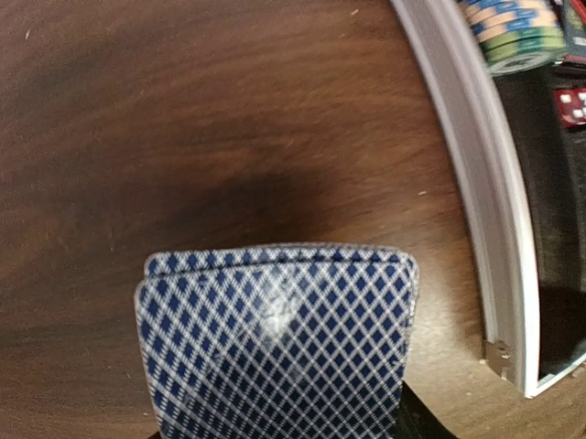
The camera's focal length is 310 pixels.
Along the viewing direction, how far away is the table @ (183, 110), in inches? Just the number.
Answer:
3.9
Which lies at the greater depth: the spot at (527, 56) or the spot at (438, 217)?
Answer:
spot at (438, 217)
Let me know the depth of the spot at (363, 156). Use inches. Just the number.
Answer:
4.1
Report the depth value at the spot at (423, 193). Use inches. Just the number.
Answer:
4.2
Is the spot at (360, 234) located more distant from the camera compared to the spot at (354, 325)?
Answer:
Yes
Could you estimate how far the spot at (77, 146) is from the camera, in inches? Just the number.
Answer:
3.8
